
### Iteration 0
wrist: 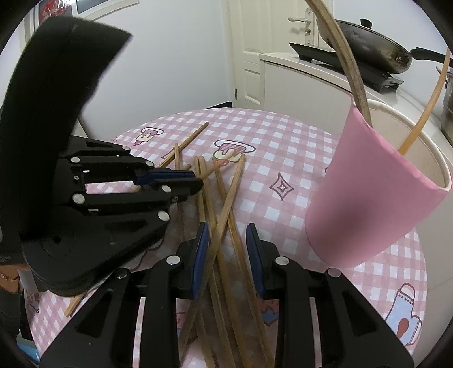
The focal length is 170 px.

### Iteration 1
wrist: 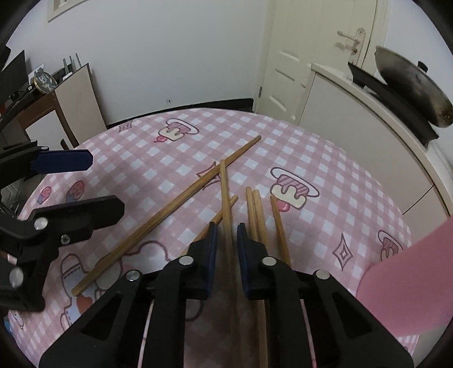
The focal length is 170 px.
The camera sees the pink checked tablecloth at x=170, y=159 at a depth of 17.3 cm.
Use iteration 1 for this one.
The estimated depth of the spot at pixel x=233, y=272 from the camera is 11.1 cm.
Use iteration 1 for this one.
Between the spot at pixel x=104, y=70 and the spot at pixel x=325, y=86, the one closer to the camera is the spot at pixel x=325, y=86.
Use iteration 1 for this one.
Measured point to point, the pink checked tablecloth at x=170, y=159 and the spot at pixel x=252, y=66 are 149.0 cm apart.
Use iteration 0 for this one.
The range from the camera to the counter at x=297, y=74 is 32.9 cm.
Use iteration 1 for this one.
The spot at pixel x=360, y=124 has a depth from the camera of 27.1 cm.
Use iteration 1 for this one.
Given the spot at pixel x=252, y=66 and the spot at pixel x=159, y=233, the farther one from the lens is the spot at pixel x=252, y=66.
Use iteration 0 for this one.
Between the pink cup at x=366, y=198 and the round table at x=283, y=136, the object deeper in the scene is the round table.
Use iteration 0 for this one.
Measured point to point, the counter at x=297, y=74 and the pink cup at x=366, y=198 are 39.0 cm apart.
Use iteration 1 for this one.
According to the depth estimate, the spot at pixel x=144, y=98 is 118.2 cm from the camera.
